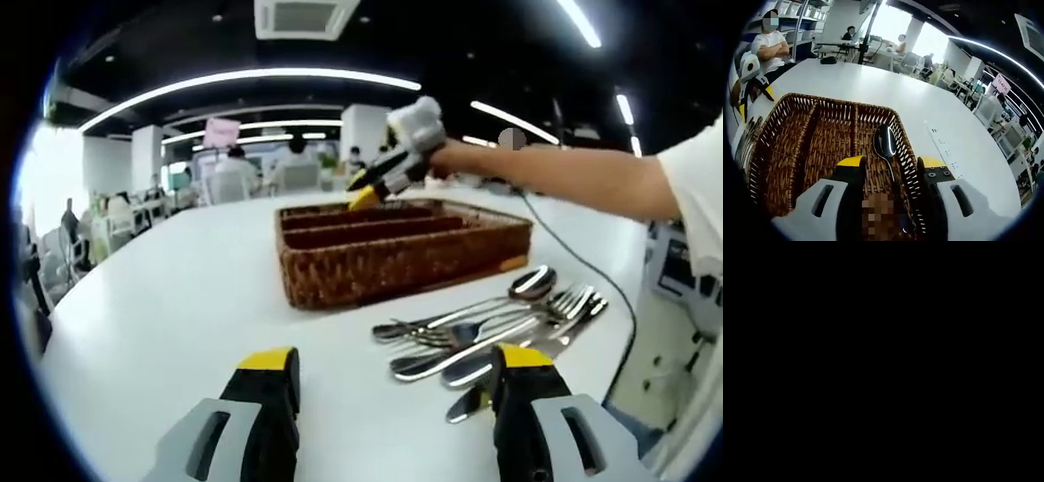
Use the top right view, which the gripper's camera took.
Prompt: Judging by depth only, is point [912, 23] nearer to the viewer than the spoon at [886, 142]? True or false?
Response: False.

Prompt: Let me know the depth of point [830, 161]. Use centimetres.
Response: 13.6 centimetres.

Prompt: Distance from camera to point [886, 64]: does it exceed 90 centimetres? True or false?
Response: True.

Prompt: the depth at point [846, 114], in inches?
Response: 8.2 inches.

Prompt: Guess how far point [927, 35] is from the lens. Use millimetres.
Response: 3015 millimetres.

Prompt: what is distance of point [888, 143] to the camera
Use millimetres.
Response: 178 millimetres.

